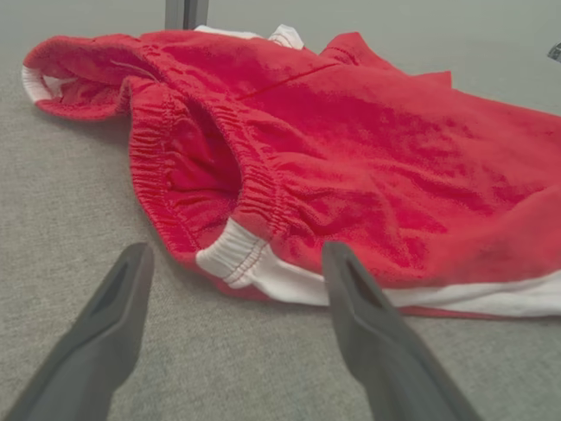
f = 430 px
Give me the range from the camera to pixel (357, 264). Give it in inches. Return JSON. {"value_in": 3.7}
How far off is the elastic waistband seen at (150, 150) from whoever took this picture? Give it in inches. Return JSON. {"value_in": 6.5}
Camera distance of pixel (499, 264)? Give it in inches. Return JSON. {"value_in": 7.0}
